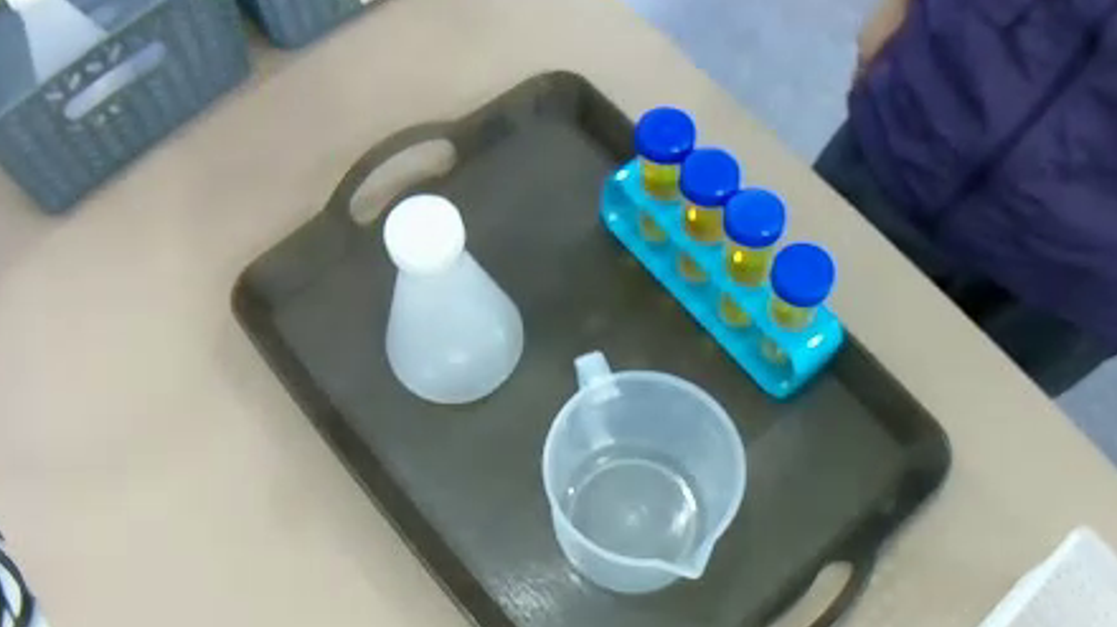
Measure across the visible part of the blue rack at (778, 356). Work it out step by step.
Actual span ≈ 17.4 cm
Edges: (618, 171), (819, 372)
Span in pixels = √((819 - 618)² + (372 - 171)²) = 284 px
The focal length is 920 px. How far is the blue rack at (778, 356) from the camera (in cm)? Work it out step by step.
Distance = focal length · actual span / span in pixels = 920 · 17.4 / 284 = 56.4 cm
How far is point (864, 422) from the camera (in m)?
0.574
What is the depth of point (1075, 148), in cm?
60.8
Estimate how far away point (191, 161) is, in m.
0.592
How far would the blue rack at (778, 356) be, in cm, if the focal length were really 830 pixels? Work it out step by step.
Distance = focal length · actual span / span in pixels = 830 · 17.4 / 284 = 50.9 cm
